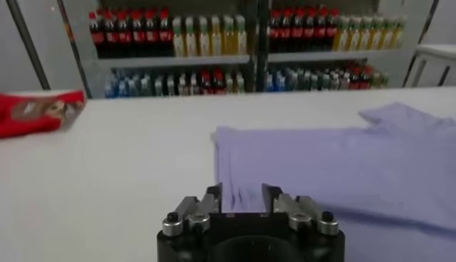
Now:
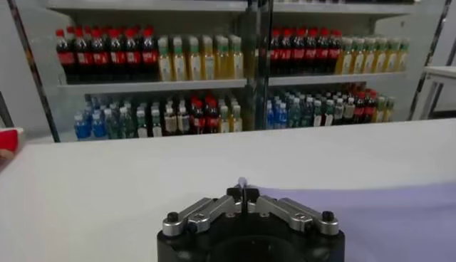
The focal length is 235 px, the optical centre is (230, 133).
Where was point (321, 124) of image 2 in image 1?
hidden
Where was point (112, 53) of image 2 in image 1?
[134, 32]
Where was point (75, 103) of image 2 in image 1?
[104, 75]
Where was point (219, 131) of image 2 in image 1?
hidden
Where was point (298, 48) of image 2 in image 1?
[297, 27]
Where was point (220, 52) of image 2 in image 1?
[226, 31]
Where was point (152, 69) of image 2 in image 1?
[167, 46]
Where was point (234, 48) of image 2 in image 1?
[239, 27]
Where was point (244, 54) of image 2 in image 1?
[247, 33]
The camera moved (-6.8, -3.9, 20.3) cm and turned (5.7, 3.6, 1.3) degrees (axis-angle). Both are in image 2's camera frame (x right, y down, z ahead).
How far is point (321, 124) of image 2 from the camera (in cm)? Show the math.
Match in image 1: hidden, so can't triangulate
Depth ≈ 143.2 cm
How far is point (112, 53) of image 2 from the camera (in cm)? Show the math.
Match in image 1: (134, 32)
Lens distortion: small
Without the rotation = (134, 32) rotated by (-5.7, -3.6, -1.3) degrees = (118, 59)
Disparity in x = 118 - 112 = 6 px, too small to triangulate
Depth ≈ 100.8 cm
